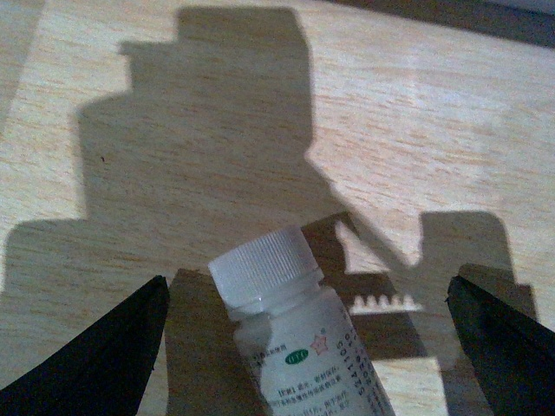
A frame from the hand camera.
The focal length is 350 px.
How far does the bottle near column 301, row 348 sit to either side of the jaws?
0.3 centimeters to the left
